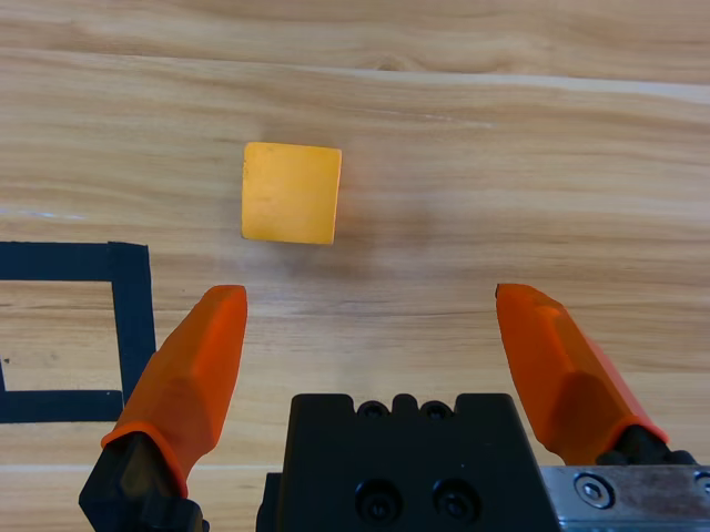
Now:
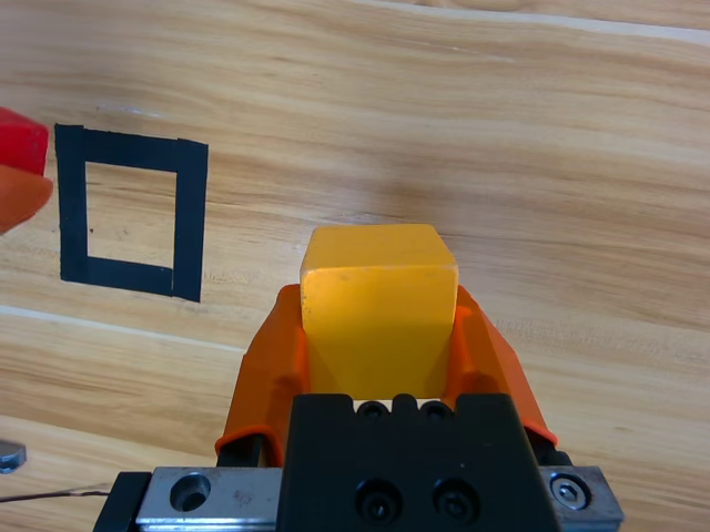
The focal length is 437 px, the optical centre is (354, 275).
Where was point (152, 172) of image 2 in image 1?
[79, 284]
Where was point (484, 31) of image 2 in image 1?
[458, 95]
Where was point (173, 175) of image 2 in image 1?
[107, 285]
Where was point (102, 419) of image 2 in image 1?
out of view
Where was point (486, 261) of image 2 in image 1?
[481, 335]
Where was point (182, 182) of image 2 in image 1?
[120, 291]
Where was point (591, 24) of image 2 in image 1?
[568, 83]
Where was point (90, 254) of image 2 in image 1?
[9, 388]
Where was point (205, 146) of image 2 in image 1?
[144, 248]
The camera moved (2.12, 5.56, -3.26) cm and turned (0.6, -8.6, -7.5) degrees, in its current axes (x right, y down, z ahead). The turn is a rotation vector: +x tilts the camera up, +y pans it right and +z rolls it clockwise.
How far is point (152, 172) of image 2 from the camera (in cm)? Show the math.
Match in image 1: (79, 284)
Lens distortion: small
With the camera's turn undone = (79, 284) rotated by (-0.6, 8.6, 7.5) degrees = (164, 259)
Parallax in y = 259 - 172 = 87 px
Pixels from centre = 259 - 275 = -16 px
Depth = (focal length * move down - pixels from centre * move ahead) / parallax = (437 * 5.56 - (-16) * (-3.26)) / 87 = (2429.72 - 52.16) / 87 = 2377.56 / 87 = 27.3 cm
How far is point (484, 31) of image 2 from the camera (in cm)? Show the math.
Match in image 1: (458, 95)
Lens distortion: small
With the camera's turn undone = (458, 95) rotated by (-0.6, 8.6, 7.5) degrees = (554, 111)
Parallax in y = 111 - 31 = 80 px
Pixels from centre = 111 - 275 = -164 px
Depth = (focal length * move down - pixels from centre * move ahead) / parallax = (437 * 5.56 - (-164) * (-3.26)) / 80 = (2429.72 - 534.64) / 80 = 1895.08 / 80 = 23.7 cm
